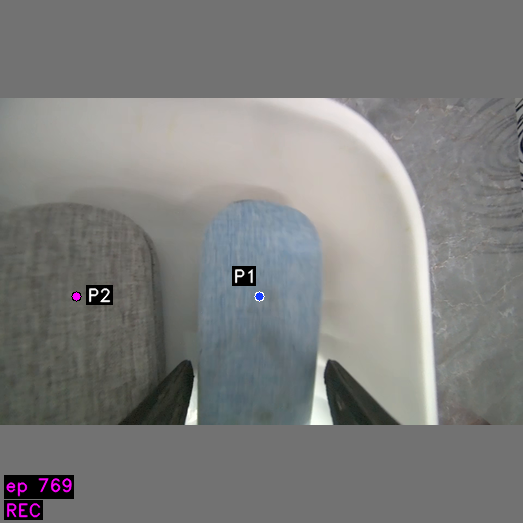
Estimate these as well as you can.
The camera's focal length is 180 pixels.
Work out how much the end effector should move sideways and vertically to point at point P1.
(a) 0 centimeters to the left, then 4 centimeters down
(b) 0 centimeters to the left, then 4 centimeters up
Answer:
b
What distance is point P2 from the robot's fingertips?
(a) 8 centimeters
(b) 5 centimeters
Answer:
a
